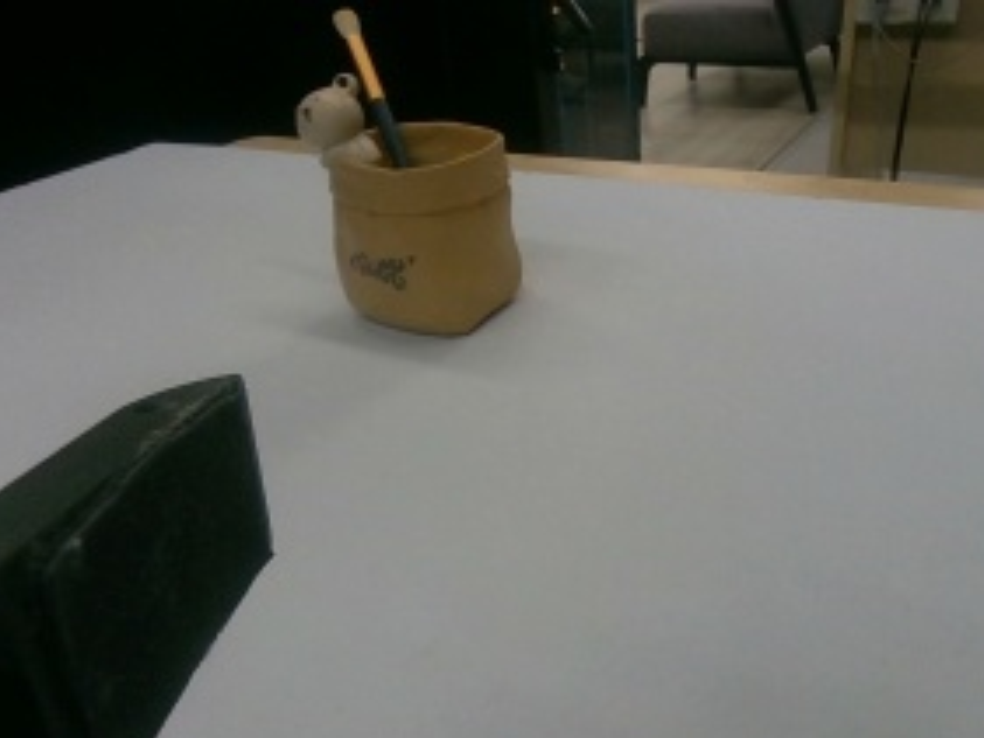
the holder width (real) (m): 0.078
